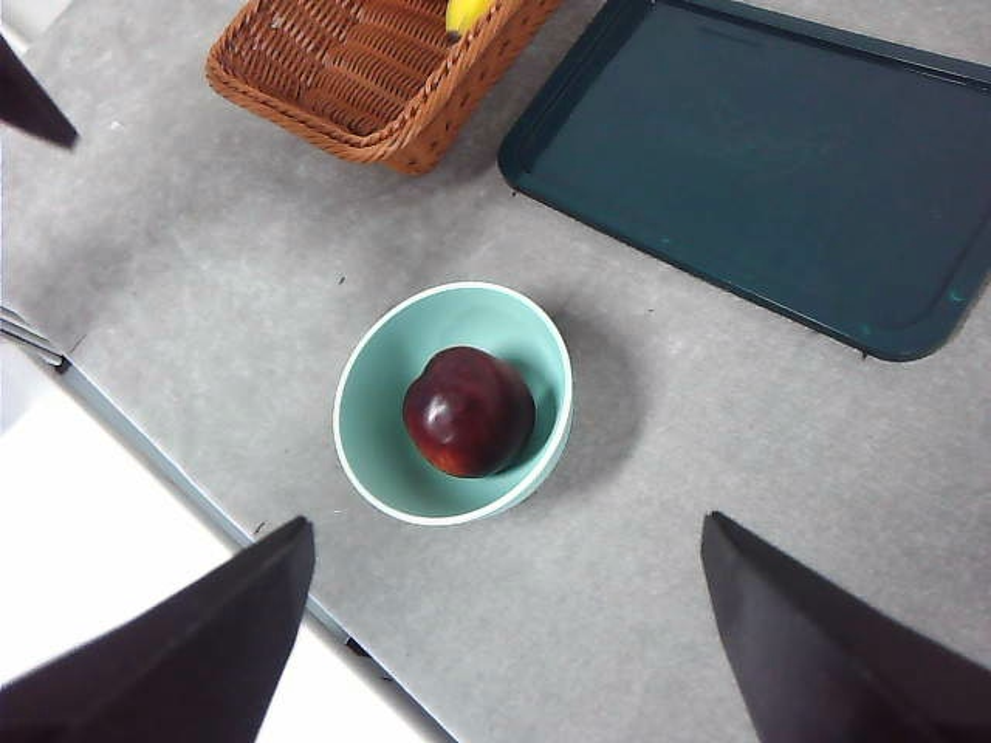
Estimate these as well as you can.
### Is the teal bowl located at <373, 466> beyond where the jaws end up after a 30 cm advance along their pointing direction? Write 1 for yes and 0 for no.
0

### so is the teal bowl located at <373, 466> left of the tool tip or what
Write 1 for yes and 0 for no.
1

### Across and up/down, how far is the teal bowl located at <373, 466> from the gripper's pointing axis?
left: 6.3 cm and down: 8.8 cm

